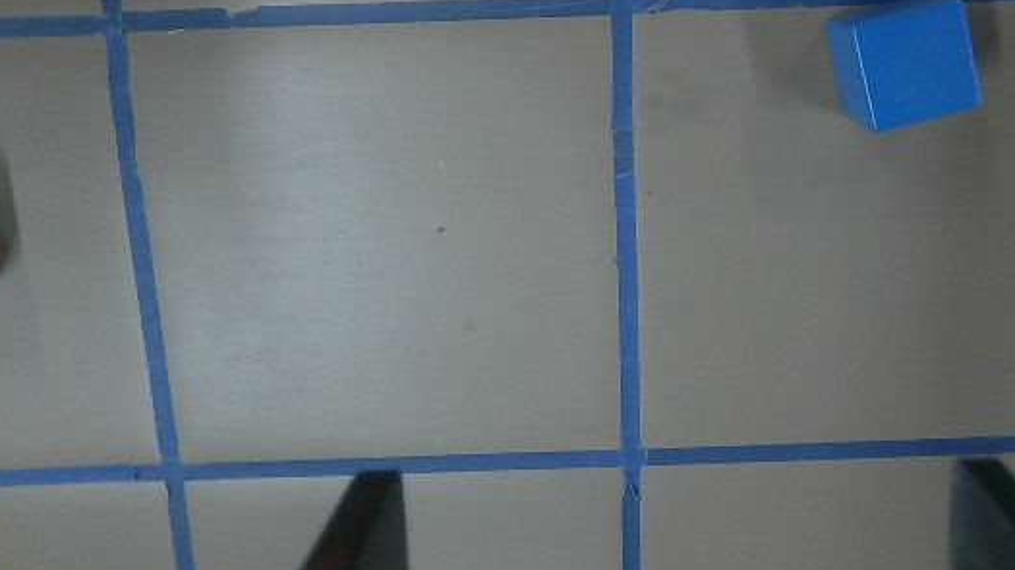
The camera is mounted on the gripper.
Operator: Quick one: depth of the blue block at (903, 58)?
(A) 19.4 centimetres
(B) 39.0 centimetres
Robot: B
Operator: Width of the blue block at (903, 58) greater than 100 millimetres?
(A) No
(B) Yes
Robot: A
